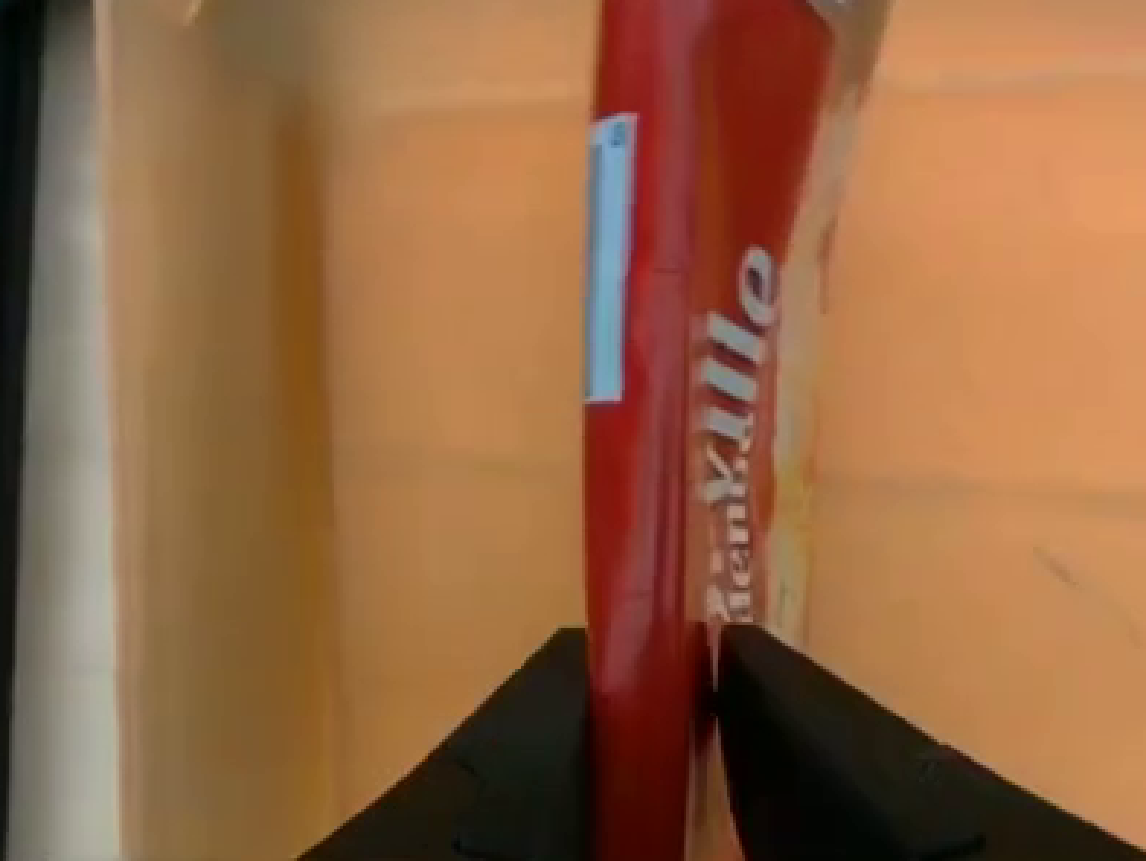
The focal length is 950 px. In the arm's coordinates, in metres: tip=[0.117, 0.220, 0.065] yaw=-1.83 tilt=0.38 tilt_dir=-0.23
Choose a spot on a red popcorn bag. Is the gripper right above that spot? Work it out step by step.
Red popcorn bag: at (690, 350)
Where the gripper would land: (662, 668)
Offset right in the picture ≈ 0.001 m
Offset up in the picture ≈ 0.031 m
Picture right, in the arm's axes = (cos(yaw), sin(yaw)) = (cos(-1.83), sin(-1.83)) = (-0.256, -0.967)
Picture up, in the arm's axes = (-sin(yaw), cos(yaw)) = (0.967, -0.256)
Move = offset right × picture right + offset up × picture up = 0.001 × (-0.256, -0.967) + 0.031 × (0.967, -0.256) = (0.030, -0.009) m
New position = tip + move = (0.117, 0.220) + (0.030, -0.009) = (0.147, 0.211) m
Length of the move = √(0.030² + (-0.009)²) = 0.031 m
Lined up (within 0.02 m)? 0.031 ≥ 0.02, so no
